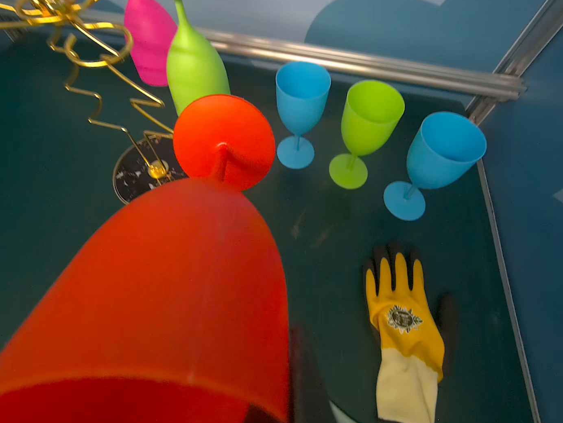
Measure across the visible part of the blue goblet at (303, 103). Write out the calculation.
Actual span: about 18.1 cm
Opposite edges: (303, 62), (303, 167)
Apparent span = 167 - 62 = 105 px
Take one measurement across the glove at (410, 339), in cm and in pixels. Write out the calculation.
Actual span: about 8.1 cm
Opposite edges: (380, 343), (441, 337)
Apparent span = sqrt((441 - 380)^2 + (343 - 337)^2) = 61 px
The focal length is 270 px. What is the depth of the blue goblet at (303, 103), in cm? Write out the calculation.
Distance = focal length * actual span / apparent span = 270 * 18.1 / 105 = 46.5 cm
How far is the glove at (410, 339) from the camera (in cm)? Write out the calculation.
Distance = focal length * actual span / apparent span = 270 * 8.1 / 61 = 35.9 cm
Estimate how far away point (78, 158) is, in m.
0.53
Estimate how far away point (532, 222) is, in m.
0.47
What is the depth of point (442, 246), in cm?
45.8
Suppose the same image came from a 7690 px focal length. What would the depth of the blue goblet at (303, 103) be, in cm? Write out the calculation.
Distance = focal length * actual span / apparent span = 7690 * 18.1 / 105 = 1325.6 cm
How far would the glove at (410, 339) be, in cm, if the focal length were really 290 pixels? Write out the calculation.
Distance = focal length * actual span / apparent span = 290 * 8.1 / 61 = 38.5 cm
